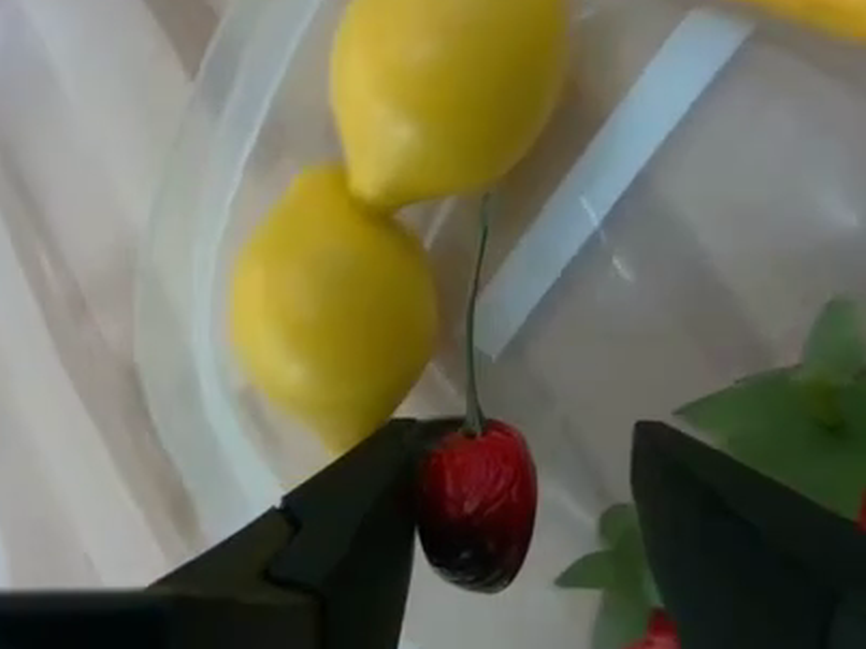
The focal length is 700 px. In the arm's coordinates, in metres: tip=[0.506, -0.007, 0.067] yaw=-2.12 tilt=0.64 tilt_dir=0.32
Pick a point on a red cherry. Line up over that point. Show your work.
Red cherry: at (480, 484)
Spot straight below the gripper: (528, 448)
Error right in the picture ≈ 0.000 m
Error up in the picture ≈ -0.004 m
Picture right, in the arm's axes = (cos(yaw), sin(yaw)) = (cos(-2.12), sin(-2.12)) = (-0.522, -0.853)
Picture up, in the arm's axes = (-sin(yaw), cos(yaw)) = (0.853, -0.522)
Move = error right × picture right + error up × picture up = 0.000 × (-0.522, -0.853) + (-0.004) × (0.853, -0.522) = (-0.003, 0.002) m
New position = tip + move = (0.506, -0.007) + (-0.003, 0.002) = (0.503, -0.005) m
Length of the move = √((-0.003)² + 0.002²) = 0.004 m
Lined up before moving (within 0.02 m)? 0.004 < 0.02, so yes
